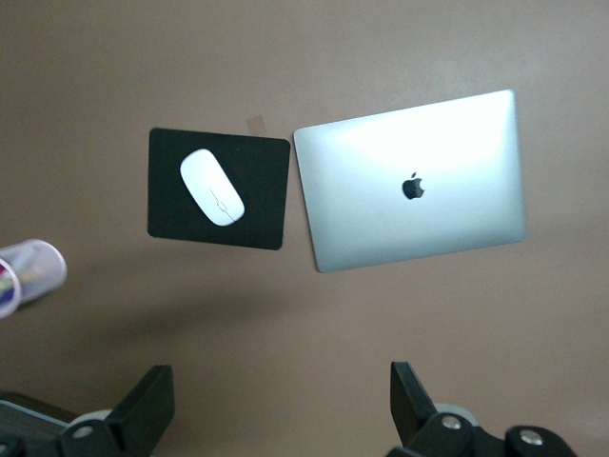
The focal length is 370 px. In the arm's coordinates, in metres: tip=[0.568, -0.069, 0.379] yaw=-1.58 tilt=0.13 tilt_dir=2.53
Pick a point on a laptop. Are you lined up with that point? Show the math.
Laptop: at (422, 181)
Where the gripper would land: (319, 224)
Error right in the image ≈ 0.145 m
Error up in the image ≈ 0.060 m
Image right, in the arm's axes = (cos(yaw), sin(yaw)) = (cos(-1.58), sin(-1.58)) = (-0.009, -1.000)
Image up, in the arm's axes = (-sin(yaw), cos(yaw)) = (1.000, -0.009)
Move = error right · image right + error up · image up = 0.145 · (-0.009, -1.000) + 0.060 · (1.000, -0.009) = (0.059, -0.146) m
Target = tip + move = (0.568, -0.069) + (0.059, -0.146) = (0.627, -0.215) m
Length of the move = √(0.059² + (-0.146)²) = 0.157 m
Lined up (within 0.02 m)? 0.157 ≥ 0.02, so no
